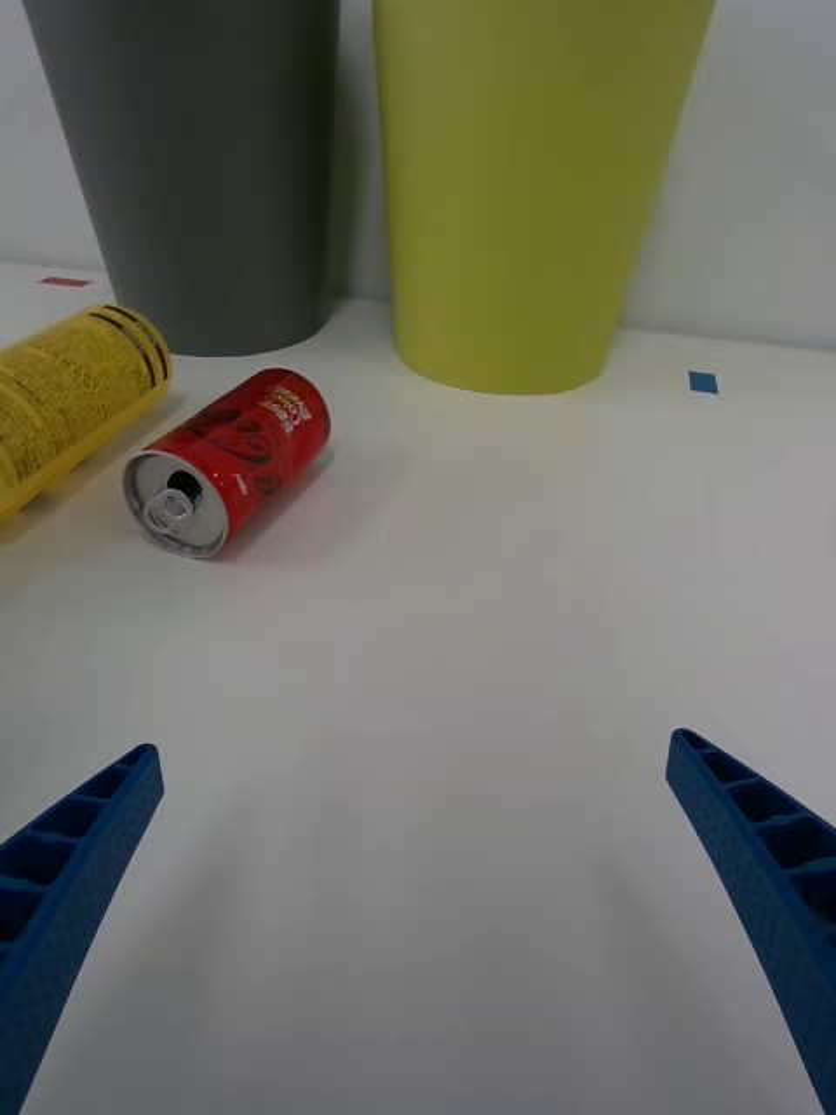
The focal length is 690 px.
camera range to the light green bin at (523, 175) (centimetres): 37.0
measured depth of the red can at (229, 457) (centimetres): 29.1
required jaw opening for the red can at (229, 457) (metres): 0.051
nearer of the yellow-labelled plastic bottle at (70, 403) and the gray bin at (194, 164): yellow-labelled plastic bottle
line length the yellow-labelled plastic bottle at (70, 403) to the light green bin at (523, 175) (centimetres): 26.6
